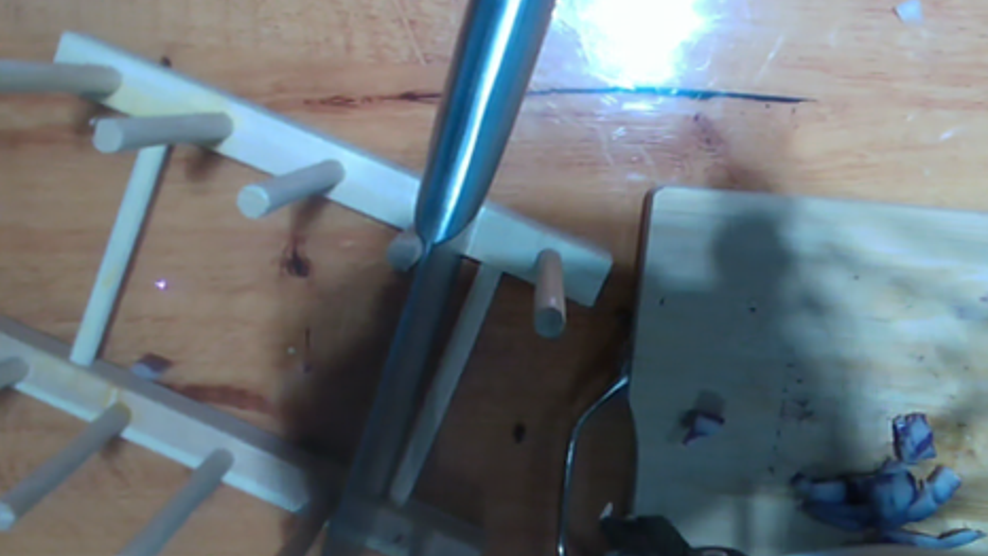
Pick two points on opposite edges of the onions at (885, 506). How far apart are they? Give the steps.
Real span: about 4.4 cm
Opposite edges: (843, 530), (952, 469)
Span in the image = sqrt((952 - 843)^2 + (530 - 469)^2) = 125 px
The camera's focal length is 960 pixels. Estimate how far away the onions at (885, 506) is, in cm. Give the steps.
Depth = focal length * real span / span in the image = 960 * 4.4 / 125 = 33.8 cm
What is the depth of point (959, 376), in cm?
34.3
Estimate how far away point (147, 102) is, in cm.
34.8
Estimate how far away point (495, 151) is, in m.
0.26
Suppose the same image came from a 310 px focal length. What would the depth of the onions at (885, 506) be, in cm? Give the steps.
Depth = focal length * real span / span in the image = 310 * 4.4 / 125 = 10.9 cm
